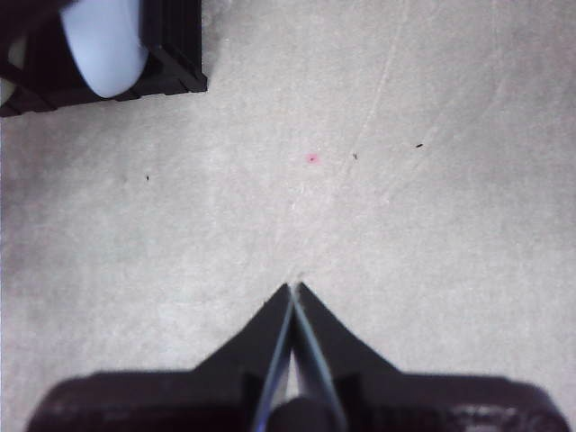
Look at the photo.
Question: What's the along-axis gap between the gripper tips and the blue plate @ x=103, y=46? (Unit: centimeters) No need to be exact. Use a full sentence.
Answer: The gripper's remaining advance to be level with the blue plate @ x=103, y=46 is 17 centimeters.

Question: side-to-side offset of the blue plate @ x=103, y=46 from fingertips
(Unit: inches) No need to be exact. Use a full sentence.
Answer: Compared with the fingertips, the blue plate @ x=103, y=46 sits off to the side by 5 inches left.

